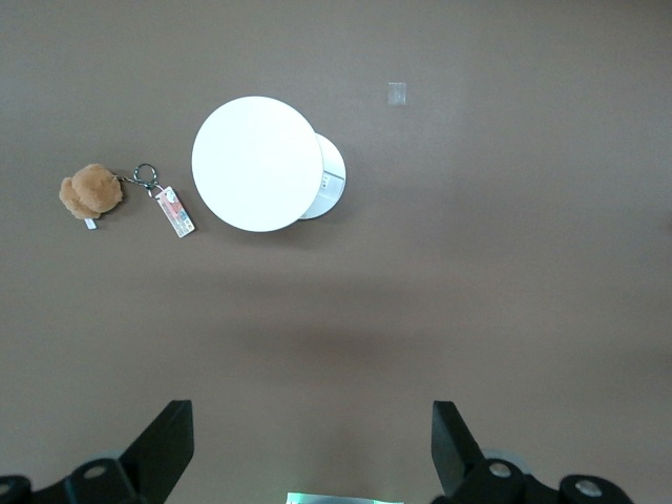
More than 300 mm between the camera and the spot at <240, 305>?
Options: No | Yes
Yes
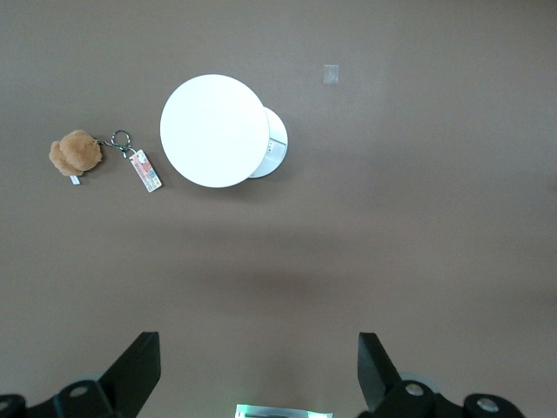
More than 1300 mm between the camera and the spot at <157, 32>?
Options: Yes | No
No
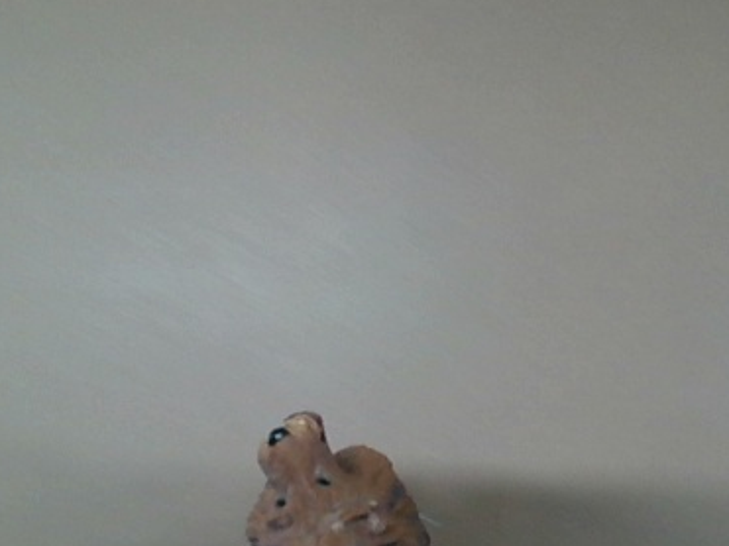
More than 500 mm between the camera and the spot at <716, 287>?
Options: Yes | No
No
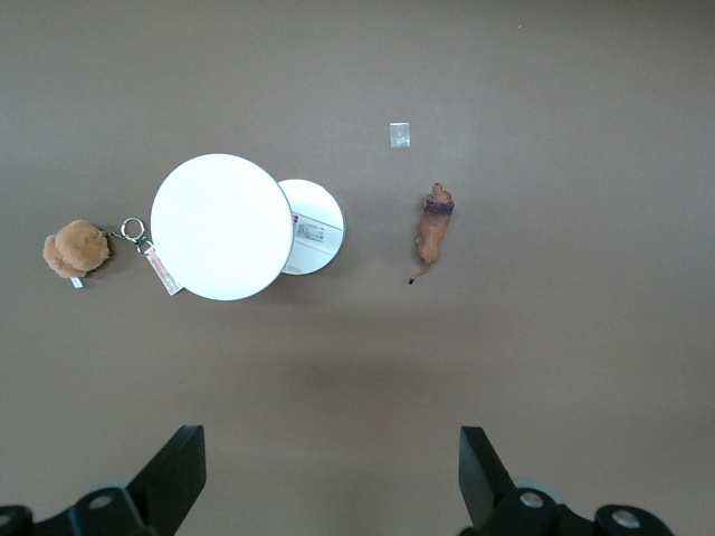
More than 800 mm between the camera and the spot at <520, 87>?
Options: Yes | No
No
